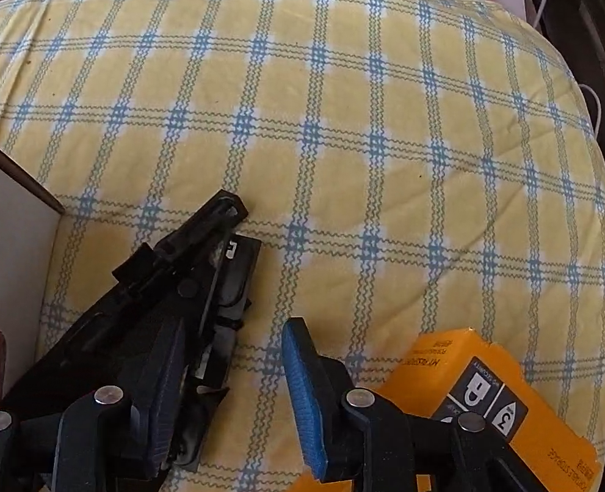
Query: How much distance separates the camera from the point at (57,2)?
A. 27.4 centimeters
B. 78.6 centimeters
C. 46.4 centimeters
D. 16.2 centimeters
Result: D. 16.2 centimeters
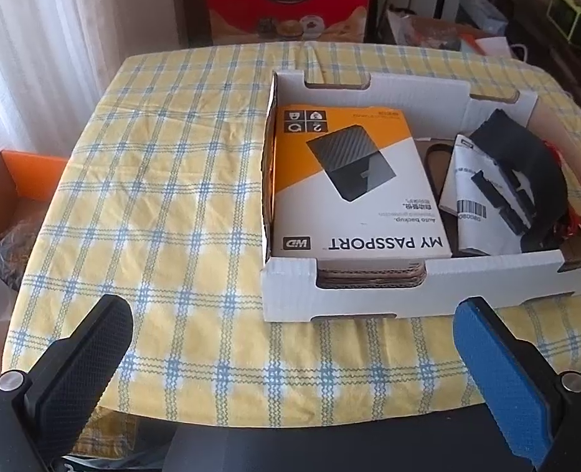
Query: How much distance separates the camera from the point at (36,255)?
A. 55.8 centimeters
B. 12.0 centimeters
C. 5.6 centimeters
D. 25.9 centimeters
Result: D. 25.9 centimeters
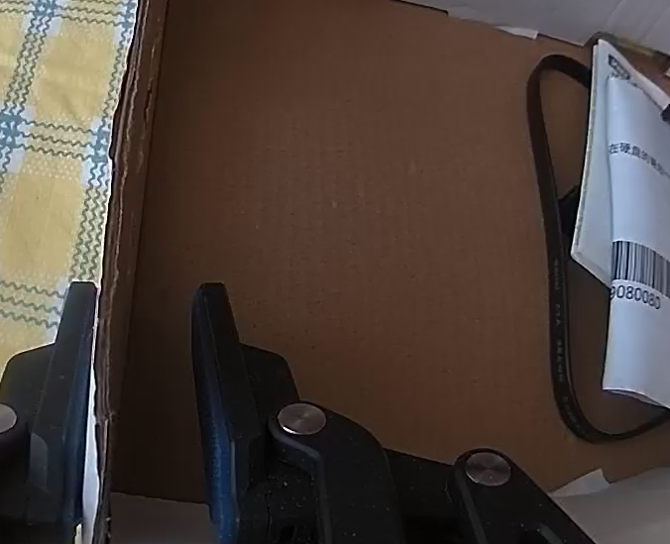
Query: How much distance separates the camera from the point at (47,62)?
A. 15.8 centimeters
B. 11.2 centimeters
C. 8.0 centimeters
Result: A. 15.8 centimeters
